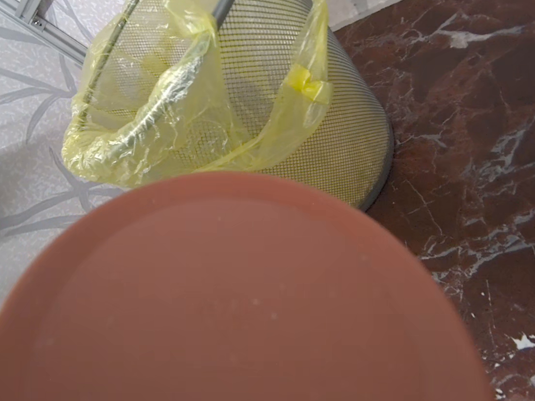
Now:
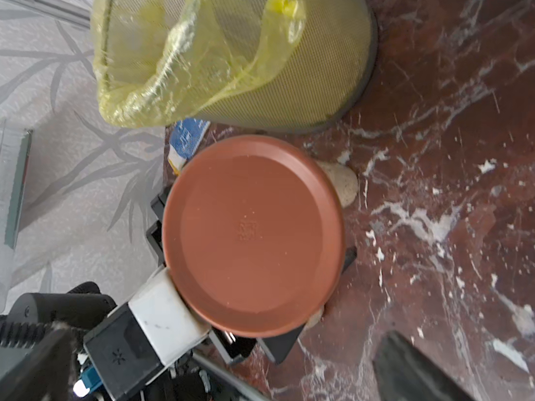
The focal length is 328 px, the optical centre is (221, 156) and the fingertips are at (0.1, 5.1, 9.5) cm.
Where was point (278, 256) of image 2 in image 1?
out of view
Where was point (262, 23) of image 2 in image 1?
[276, 97]
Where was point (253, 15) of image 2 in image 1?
[268, 87]
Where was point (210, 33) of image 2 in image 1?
[212, 89]
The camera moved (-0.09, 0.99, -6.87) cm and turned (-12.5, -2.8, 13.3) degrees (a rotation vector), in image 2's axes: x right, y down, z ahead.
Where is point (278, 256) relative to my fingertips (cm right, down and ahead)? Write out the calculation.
In image 1: out of view, so can't triangulate
Depth ≈ 13.8 cm
Right of the camera ≈ 2.4 cm
Down from the camera ≈ 3.9 cm
Offset = (right, down, depth) - fingertips = (2.4, 3.9, 13.8) - (0.1, 5.1, 9.5) = (2.3, -1.2, 4.3) cm
Is that point where the fingertips would close? no
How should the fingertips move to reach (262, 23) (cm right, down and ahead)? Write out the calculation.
In image 1: (276, 97)
Lens distortion: small, but non-square pixels can throw off triangulation
Depth ≈ 29.8 cm
Right of the camera ≈ 3.7 cm
Down from the camera ≈ -11.3 cm
Offset = (right, down, depth) - fingertips = (3.7, -11.3, 29.8) - (0.1, 5.1, 9.5) = (3.6, -16.4, 20.3) cm
Is that point where the fingertips would close? no
